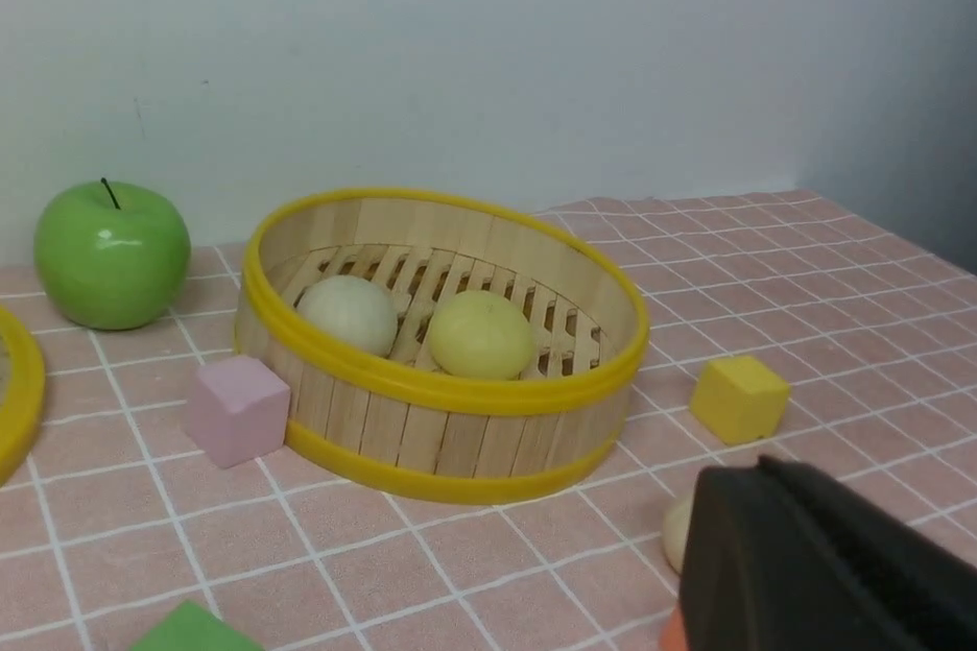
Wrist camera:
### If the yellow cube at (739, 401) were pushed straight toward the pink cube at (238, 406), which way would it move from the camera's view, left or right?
left

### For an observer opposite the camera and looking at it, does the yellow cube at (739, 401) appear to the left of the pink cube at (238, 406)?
yes

